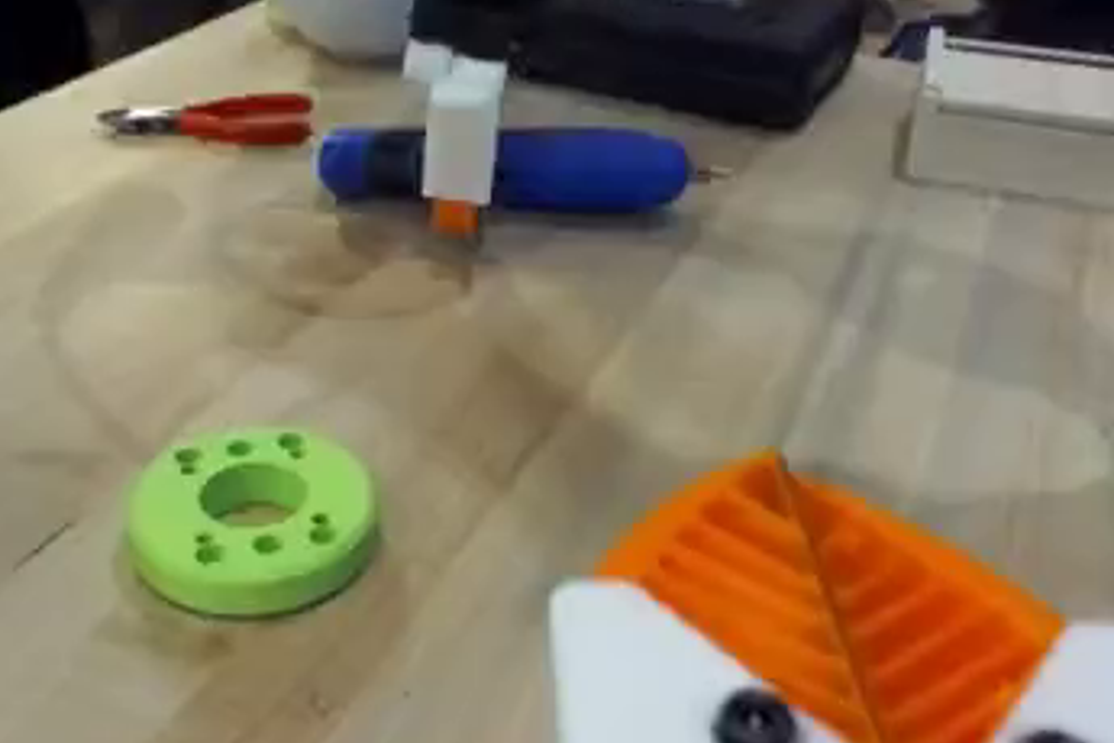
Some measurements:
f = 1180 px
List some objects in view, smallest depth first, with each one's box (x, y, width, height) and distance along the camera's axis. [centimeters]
1. green plastic ring: [126, 426, 252, 191], 43.6 cm
2. blue screwdriver: [316, 126, 401, 90], 64.2 cm
3. red pliers: [100, 94, 213, 51], 75.3 cm

